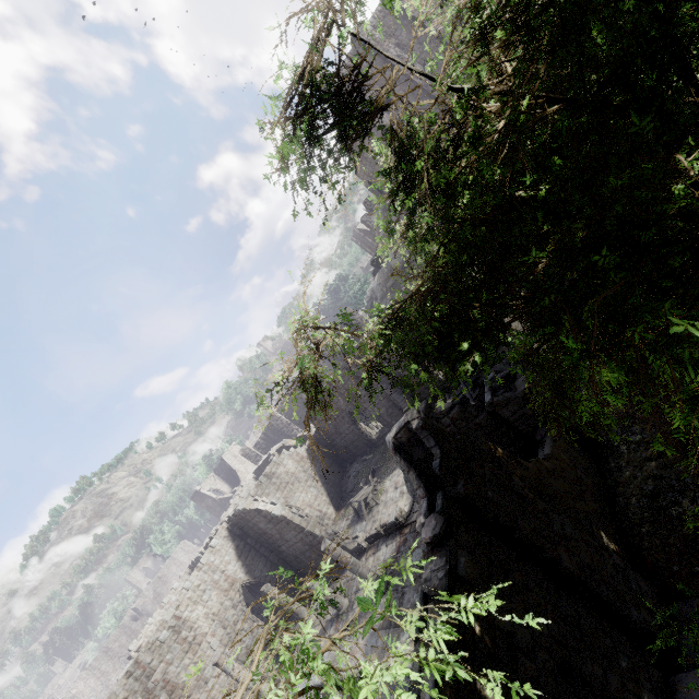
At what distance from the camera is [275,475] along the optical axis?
26.8 metres

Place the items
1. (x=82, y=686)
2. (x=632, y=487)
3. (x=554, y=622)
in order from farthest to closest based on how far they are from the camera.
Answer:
(x=82, y=686), (x=632, y=487), (x=554, y=622)

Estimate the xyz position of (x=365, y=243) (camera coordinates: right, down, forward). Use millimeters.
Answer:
(2576, -17320, 56844)

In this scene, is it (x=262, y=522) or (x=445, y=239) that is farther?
(x=262, y=522)

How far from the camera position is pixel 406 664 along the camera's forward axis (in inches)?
49.3

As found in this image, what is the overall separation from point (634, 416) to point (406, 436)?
8384mm

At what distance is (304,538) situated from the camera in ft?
67.5

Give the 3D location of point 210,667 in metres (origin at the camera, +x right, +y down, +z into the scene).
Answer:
(-7.16, 16.37, 17.97)

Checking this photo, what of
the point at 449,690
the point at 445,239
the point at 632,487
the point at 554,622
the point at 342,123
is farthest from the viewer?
the point at 632,487

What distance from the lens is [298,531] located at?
2036cm

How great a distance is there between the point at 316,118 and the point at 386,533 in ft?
62.8

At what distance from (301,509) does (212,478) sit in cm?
2698

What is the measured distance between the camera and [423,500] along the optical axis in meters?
7.14

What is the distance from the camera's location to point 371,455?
2833 centimetres

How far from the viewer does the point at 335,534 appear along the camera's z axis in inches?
794

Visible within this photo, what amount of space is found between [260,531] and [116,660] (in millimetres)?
50636

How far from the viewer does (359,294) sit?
67688mm

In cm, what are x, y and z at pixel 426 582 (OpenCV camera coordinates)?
(131, 397, 595)

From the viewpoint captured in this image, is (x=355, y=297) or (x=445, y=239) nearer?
(x=445, y=239)

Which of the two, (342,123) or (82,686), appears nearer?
(342,123)

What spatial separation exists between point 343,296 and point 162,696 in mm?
58313

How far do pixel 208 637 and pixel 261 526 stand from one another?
5.71 meters

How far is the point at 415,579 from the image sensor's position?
13.9m
